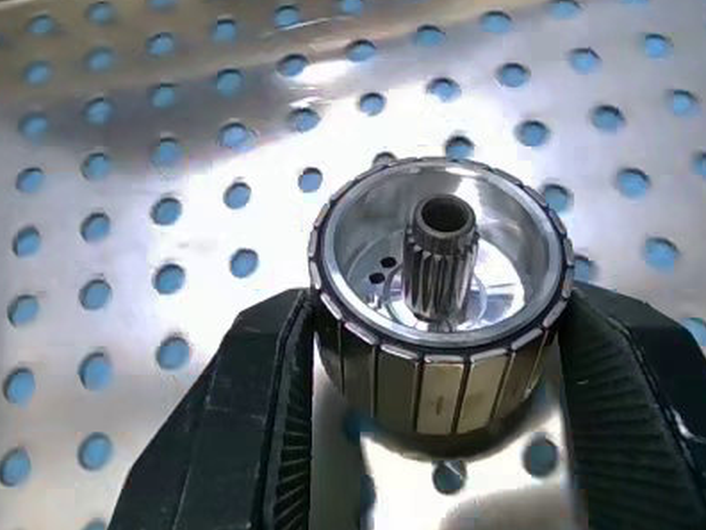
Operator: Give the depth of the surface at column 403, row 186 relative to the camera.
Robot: 9.7 centimeters
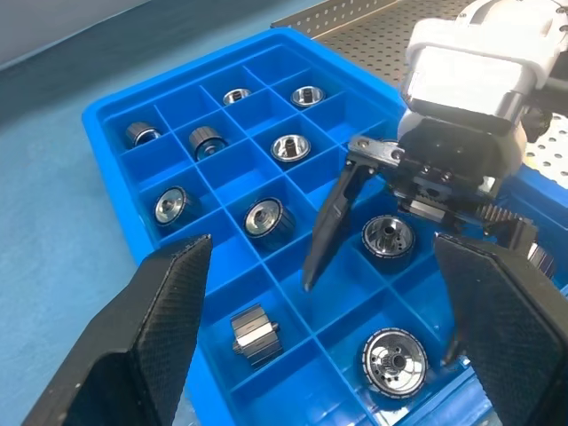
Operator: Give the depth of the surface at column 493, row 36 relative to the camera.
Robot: 11.6 centimeters
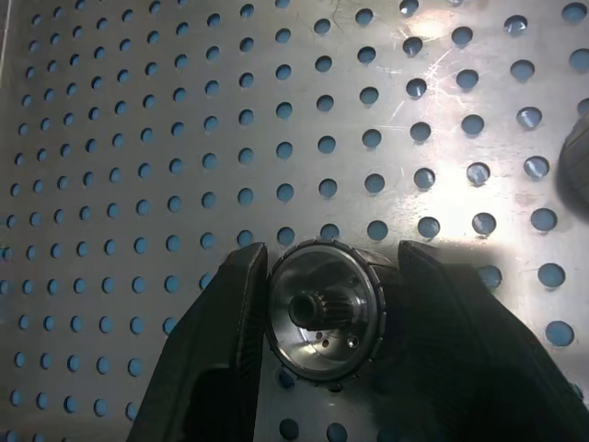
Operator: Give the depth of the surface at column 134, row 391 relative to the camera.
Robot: 13.0 centimeters
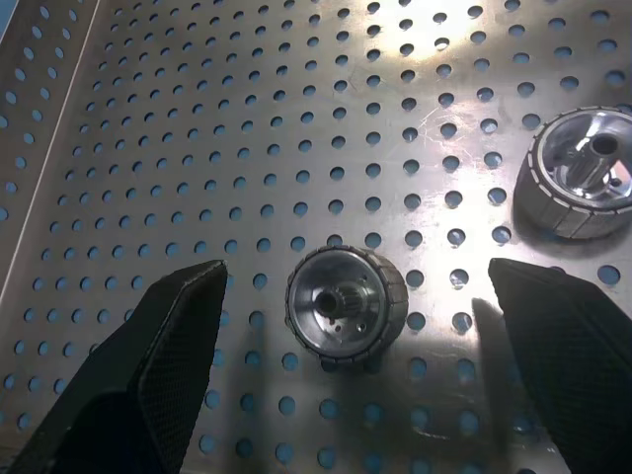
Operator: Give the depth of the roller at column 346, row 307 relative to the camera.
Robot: 11.2 centimeters
